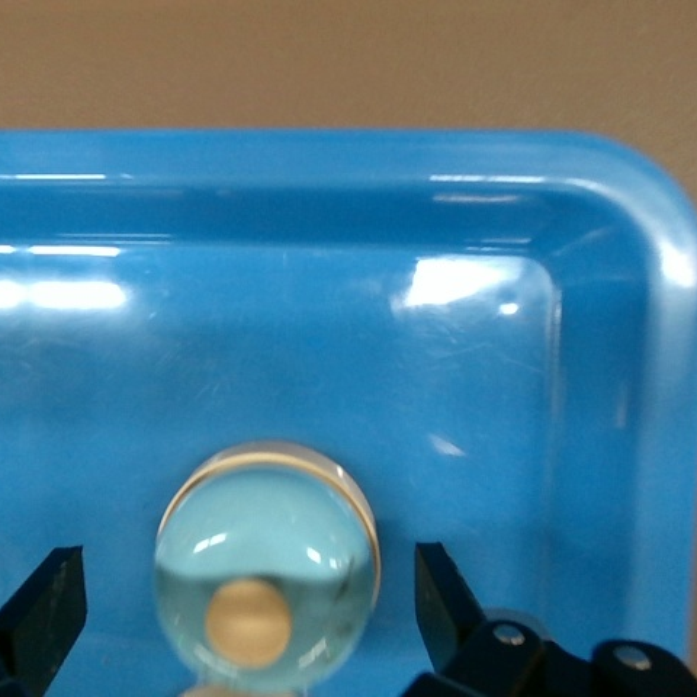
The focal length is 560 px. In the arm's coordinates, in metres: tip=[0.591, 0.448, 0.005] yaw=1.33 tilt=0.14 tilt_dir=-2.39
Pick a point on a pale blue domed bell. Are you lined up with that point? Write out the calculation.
Pale blue domed bell: pixel (267, 567)
Where the gripper would land: (249, 555)
Offset right in the picture: about 0.010 m
Offset up in the picture: about 0.010 m, after correcting for the viewing angle (in raw pixels, the point is below the landing spot)
Picture right, in the arm's axes = (cos(yaw), sin(yaw)) = (cos(1.33), sin(1.33)) = (0.238, 0.971)
Picture up, in the arm's axes = (-sin(yaw), cos(yaw)) = (-0.971, 0.238)
Move = offset right * picture right + offset up * picture up = 0.010 * (0.238, 0.971) + 0.010 * (-0.971, 0.238) = (-0.007, 0.012) m
Goal = tip + move = (0.591, 0.448) + (-0.007, 0.012) = (0.584, 0.460) m
Distance to move = sqrt((-0.007)^2 + 0.012^2) = 0.014 m
Lined up (within 0.02 m)? 0.014 < 0.02, so yes
